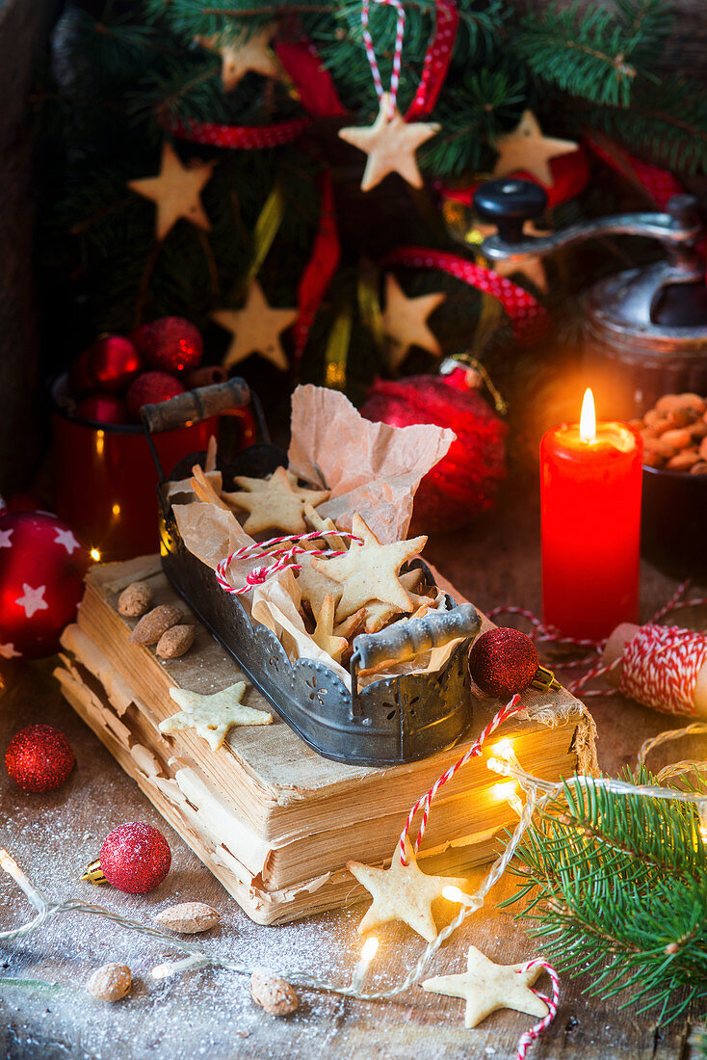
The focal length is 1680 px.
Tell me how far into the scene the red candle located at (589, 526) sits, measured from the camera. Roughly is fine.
~0.87 meters
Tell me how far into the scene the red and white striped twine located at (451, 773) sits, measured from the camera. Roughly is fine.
~0.74 meters
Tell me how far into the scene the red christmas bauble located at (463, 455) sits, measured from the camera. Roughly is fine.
~0.96 meters
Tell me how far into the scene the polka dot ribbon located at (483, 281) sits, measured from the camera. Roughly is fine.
~1.05 meters
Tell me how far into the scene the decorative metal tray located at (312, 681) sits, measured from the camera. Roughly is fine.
~0.73 meters
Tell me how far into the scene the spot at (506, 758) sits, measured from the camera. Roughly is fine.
~0.75 meters
